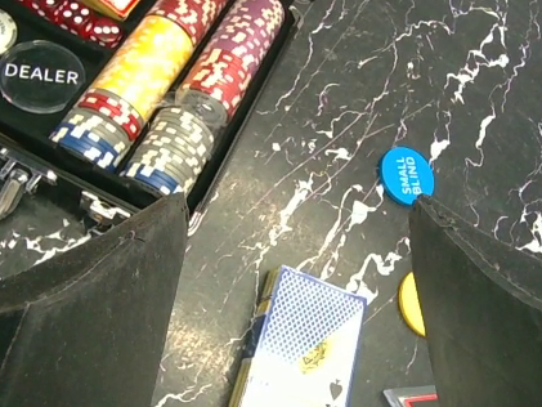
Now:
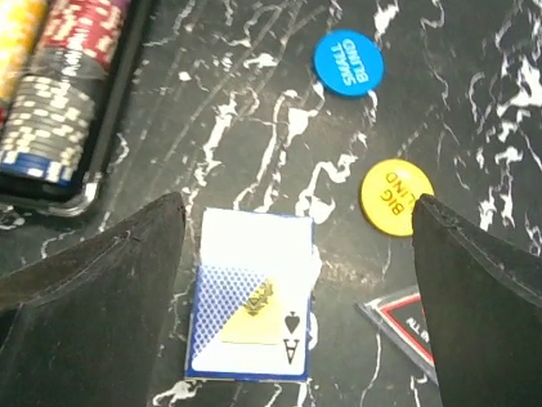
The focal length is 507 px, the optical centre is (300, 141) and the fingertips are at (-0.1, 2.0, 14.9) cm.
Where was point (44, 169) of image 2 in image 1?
[171, 189]
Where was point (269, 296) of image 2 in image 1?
[320, 360]
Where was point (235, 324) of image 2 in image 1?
[287, 377]
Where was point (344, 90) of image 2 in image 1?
[401, 197]
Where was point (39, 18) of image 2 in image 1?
[184, 63]
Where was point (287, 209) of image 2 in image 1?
[340, 286]
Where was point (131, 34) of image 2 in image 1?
[246, 99]
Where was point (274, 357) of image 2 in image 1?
out of view
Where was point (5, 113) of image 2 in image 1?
[140, 133]
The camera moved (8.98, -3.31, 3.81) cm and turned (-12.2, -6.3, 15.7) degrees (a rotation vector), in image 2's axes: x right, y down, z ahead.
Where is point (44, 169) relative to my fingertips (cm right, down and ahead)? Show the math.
In image 1: (171, 189)
Lens distortion: small
Without the rotation = (171, 189) rotated by (12.2, 6.3, -15.7) degrees = (232, 107)
Parallax in x = 232 - 44 = 188 px
Pixels from centre = 232 - 300 = -68 px
Depth = (focal length × move right - pixels from centre × move ahead) / parallax = (507 × 8.98 - (-68) × 3.81) / 188 = (4552.86 - (-259.08)) / 188 = 4811.94 / 188 = 25.6 cm
Right of the camera ≈ -13.1 cm
Down from the camera ≈ 1.4 cm
From the fingertips = (right, down, depth) - fingertips = (-13.1, 1.4, 25.6) - (-0.1, 2.0, 14.9) = (-13.0, -0.6, 10.7) cm
If I closed now, would that point be between the fingertips? no
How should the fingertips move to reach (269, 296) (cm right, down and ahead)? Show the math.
In image 1: (320, 360)
Lens distortion: small
Without the rotation = (320, 360) rotated by (12.2, 6.3, -15.7) degrees = (415, 225)
Parallax in x = 415 - 269 = 146 px
Pixels from centre = 415 - 300 = 115 px
Depth = (focal length × move right - pixels from centre × move ahead) / parallax = (507 × 8.98 - 115 × 3.81) / 146 = (4552.86 - 438.15) / 146 = 4114.71 / 146 = 28.2 cm
Right of the camera = (x - centre x) × depth / focal length = (269 - 300) × 28.2 / 507 = -1.7 cm
Down from the camera = (y - centre y) × depth / focal length = (296 - 141) × 28.2 / 507 = 8.6 cm
From the fingertips = (right, down, depth) - fingertips = (-1.7, 8.6, 28.2) - (-0.1, 2.0, 14.9) = (-1.6, 6.6, 13.3) cm
If I closed now, would that point be between the fingertips? no
